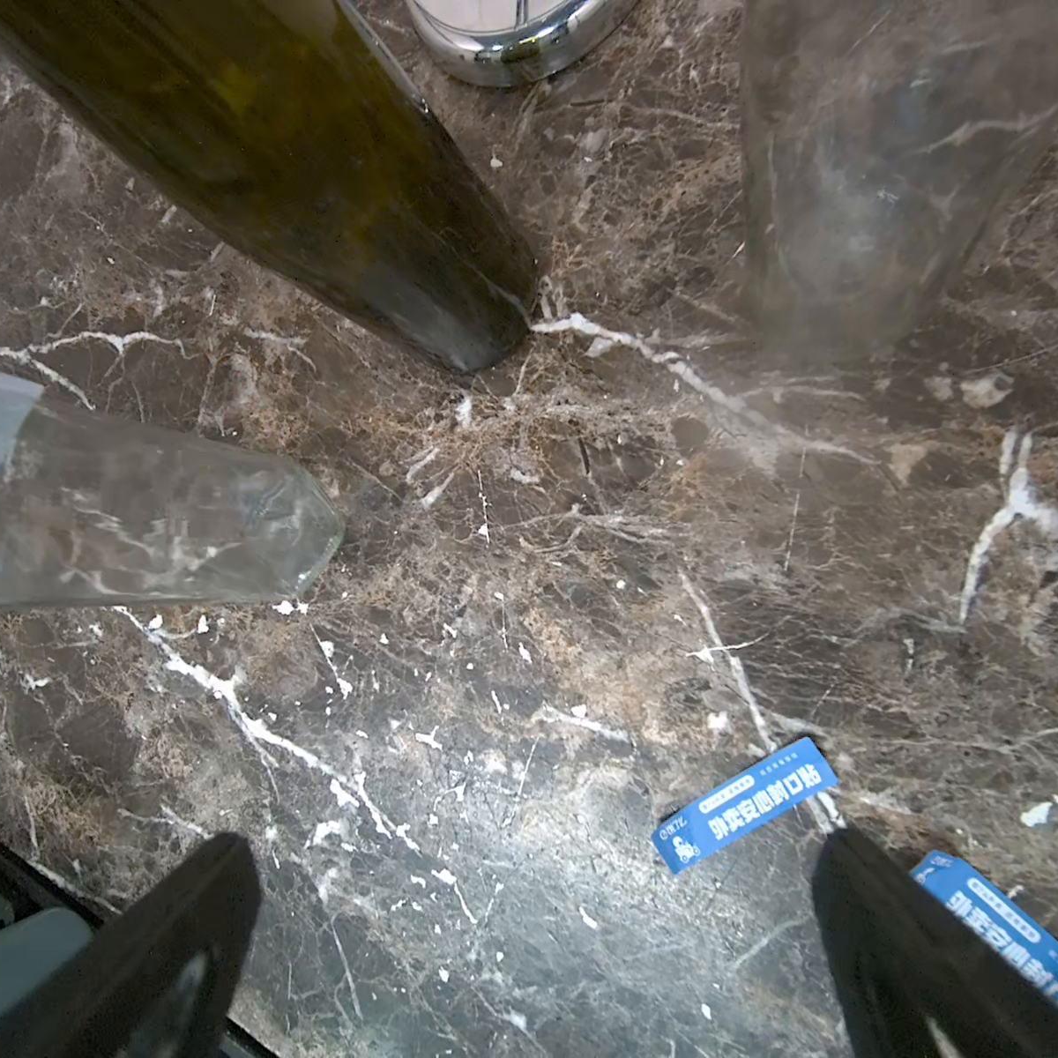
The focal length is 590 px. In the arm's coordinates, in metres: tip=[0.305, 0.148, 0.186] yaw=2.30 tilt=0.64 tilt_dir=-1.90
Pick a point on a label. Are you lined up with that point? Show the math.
Label: at (793, 773)
Spot straight below the gripper: (676, 686)
Error right in the image ≈ 0.047 m
Error up in the image ≈ -0.030 m
Image right, in the arm's axes = (cos(yaw), sin(yaw)) = (cos(2.30), sin(2.30)) = (-0.666, 0.746)
Image up, in the arm's axes = (-sin(yaw), cos(yaw)) = (-0.746, -0.666)
Move = error right · image right + error up · image up = 0.047 · (-0.666, 0.746) + (-0.030) · (-0.746, -0.666) = (-0.009, 0.055) m
New position = tip + move = (0.305, 0.148) + (-0.009, 0.055) = (0.296, 0.203) m
Length of the move = √((-0.009)² + 0.055²) = 0.056 m
Lined up (within 0.02 m)? 0.056 ≥ 0.02, so no
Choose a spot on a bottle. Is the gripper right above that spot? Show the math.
Bottle: at (258, 100)
Spot straight below the gripper: (676, 686)
Error right in the image ≈ -0.076 m
Error up in the image ≈ 0.150 m
Image right, in the arm's axes = (cos(yaw), sin(yaw)) = (cos(2.30), sin(2.30)) = (-0.666, 0.746)
Image up, in the arm's axes = (-sin(yaw), cos(yaw)) = (-0.746, -0.666)
Move = error right · image right + error up · image up = -0.076 · (-0.666, 0.746) + 0.150 · (-0.746, -0.666) = (-0.061, -0.157) m
New position = tip + move = (0.305, 0.148) + (-0.061, -0.157) = (0.244, -0.009) m
Length of the move = √((-0.061)² + (-0.157)²) = 0.168 m
Lined up (within 0.02 m)? 0.168 ≥ 0.02, so no
